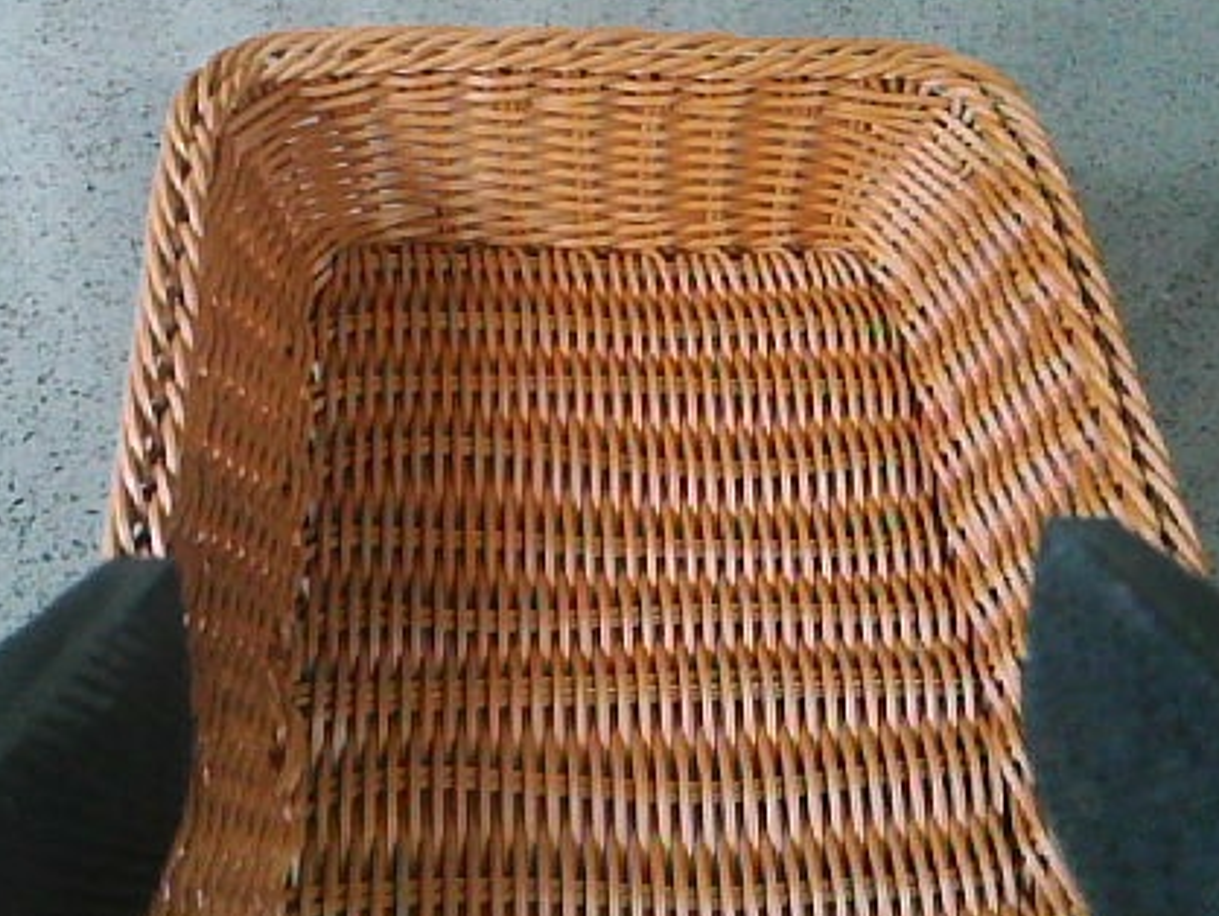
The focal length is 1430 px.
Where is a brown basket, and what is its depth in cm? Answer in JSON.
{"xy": [619, 404], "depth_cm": 40.0}
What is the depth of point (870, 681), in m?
0.36
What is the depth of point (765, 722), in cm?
34.9
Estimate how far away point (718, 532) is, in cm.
38.0
